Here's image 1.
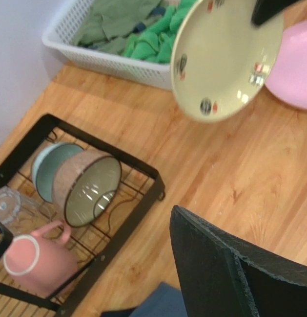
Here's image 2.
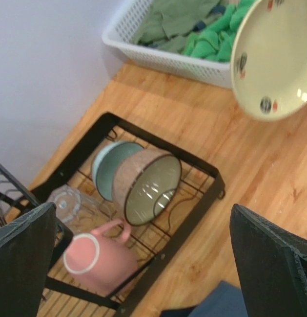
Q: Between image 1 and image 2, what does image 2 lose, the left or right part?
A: right
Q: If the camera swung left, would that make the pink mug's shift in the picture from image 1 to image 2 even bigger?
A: yes
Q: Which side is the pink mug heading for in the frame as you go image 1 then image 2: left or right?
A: right
